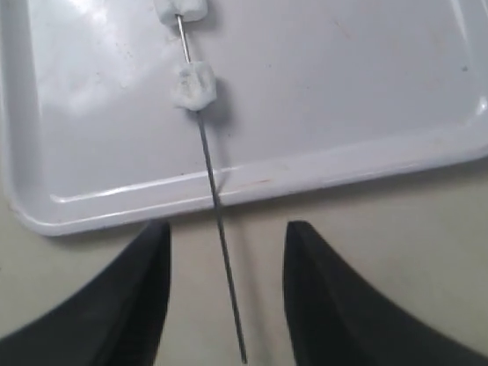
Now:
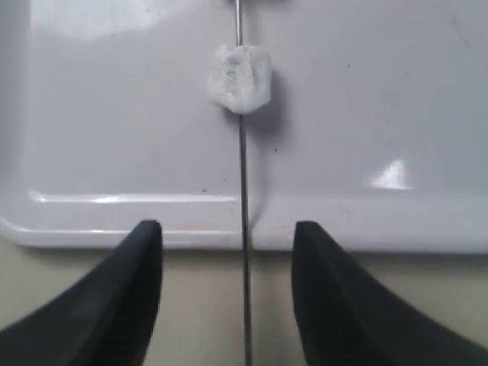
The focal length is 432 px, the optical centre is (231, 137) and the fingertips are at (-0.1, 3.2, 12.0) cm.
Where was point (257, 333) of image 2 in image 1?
[235, 270]
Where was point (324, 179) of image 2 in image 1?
[267, 148]
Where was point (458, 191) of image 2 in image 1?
[363, 137]
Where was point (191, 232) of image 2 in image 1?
[175, 203]
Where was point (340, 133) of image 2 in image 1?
[273, 114]
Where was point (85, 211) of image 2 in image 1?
[95, 202]
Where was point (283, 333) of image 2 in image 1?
[254, 266]
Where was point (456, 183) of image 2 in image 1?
[360, 132]
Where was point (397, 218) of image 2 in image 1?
[324, 164]
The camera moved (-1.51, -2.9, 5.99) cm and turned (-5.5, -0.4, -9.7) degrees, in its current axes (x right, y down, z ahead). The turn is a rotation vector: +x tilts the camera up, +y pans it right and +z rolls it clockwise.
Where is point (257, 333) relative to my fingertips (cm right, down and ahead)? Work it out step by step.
Match in image 1: (235, 270)
Lens distortion: small
With the camera's turn undone = (235, 270) rotated by (5.5, 0.4, 9.7) degrees = (219, 225)
Disparity in y = 225 − 333 = -108 px
Pixels from centre = 225 − 137 = 88 px
Depth = (focal length × move down − pixels from centre × move ahead) ÷ disparity = (432 × (-2.9) − 88 × 5.99) ÷ (-108) = (-1252.8 − 527.12) ÷ (-108) = -1779.92 ÷ (-108) = 16.5 cm
Right of the camera = (x − centre x) × depth ÷ focal length = (257 − 231) × 16.5 ÷ 432 = 1.0 cm
Down from the camera = (y − centre y) × depth ÷ focal length = (333 − 137) × 16.5 ÷ 432 = 7.5 cm
Offset = (right, down, depth) − fingertips = (1.0, 7.5, 16.5) − (-0.1, 3.2, 12.0) = (1.1, 4.3, 4.5) cm
Between the fingers? no
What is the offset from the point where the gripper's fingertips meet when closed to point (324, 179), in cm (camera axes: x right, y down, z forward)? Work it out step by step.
Match in image 1: (267, 148)
Lens distortion: small
With the camera's turn undone = (267, 148) rotated by (5.5, 0.4, 9.7) degrees = (271, 113)
Disparity in y = 113 − 179 = -66 px
Pixels from centre = 113 − 137 = -24 px
Depth = (focal length × move down − pixels from centre × move ahead) ÷ disparity = (432 × (-2.9) − (-24) × 5.99) ÷ (-66) = (-1252.8 − (-143.76)) ÷ (-66) = -1109.04 ÷ (-66) = 16.8 cm
Right of the camera = (x − centre x) × depth ÷ focal length = (324 − 231) × 16.8 ÷ 432 = 3.6 cm
Down from the camera = (y − centre y) × depth ÷ focal length = (179 − 137) × 16.8 ÷ 432 = 1.6 cm
Offset = (right, down, depth) − fingertips = (3.6, 1.6, 16.8) − (-0.1, 3.2, 12.0) = (3.7, -1.6, 4.8) cm
Between the fingers? no
